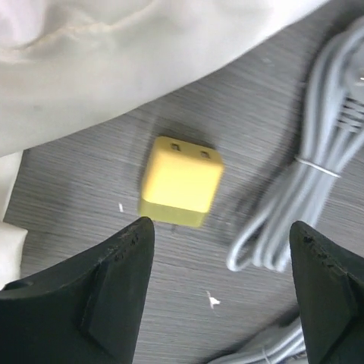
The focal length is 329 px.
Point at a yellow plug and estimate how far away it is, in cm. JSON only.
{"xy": [181, 181], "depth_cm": 18.4}
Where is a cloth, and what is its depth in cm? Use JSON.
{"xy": [56, 69], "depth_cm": 12.1}
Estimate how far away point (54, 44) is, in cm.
11.3
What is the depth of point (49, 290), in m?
0.065
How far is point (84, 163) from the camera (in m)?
0.195
